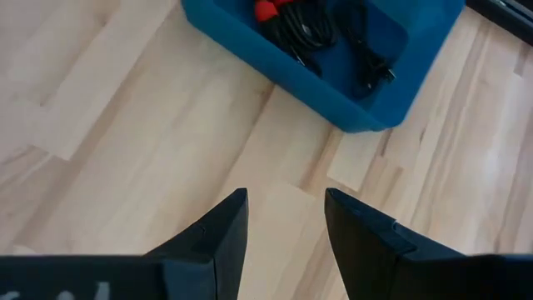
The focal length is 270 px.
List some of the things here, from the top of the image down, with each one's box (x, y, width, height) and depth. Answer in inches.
blue plastic bin: [182, 0, 282, 132]; 13.5 in
coiled black cable: [262, 0, 74, 76]; 11.1 in

